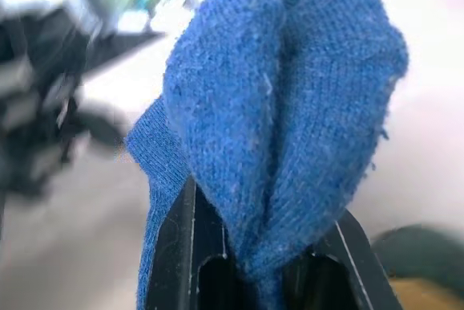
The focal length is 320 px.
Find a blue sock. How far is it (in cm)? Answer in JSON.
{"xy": [286, 64], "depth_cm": 6.4}
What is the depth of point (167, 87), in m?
0.071
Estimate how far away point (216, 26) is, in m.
0.065
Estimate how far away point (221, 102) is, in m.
0.061
